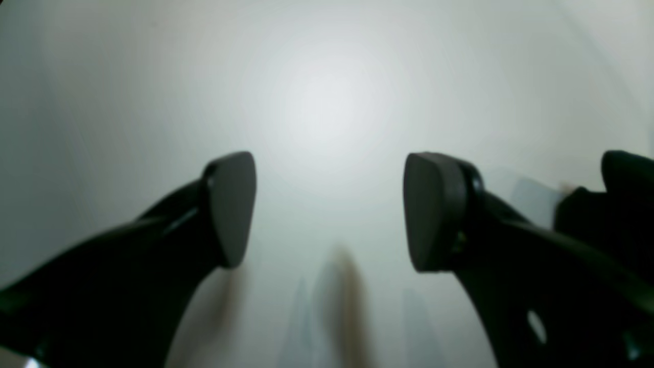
What is the distance between the camera and the spot at pixel (x=180, y=90)?
Options: 54 millimeters | 189 millimeters | 29 millimeters | 101 millimeters

189 millimeters

Need depth of the spot at pixel (x=210, y=38) from the camera.
Options: 102 millimeters | 196 millimeters

196 millimeters

What depth would a depth sensor at the camera report for the spot at pixel (x=426, y=252)?
Options: 171 millimeters | 40 millimeters | 83 millimeters | 19 millimeters

83 millimeters

Estimate the distance between the camera and the spot at pixel (x=355, y=85).
Options: 929 millimeters | 92 millimeters | 430 millimeters | 199 millimeters

199 millimeters

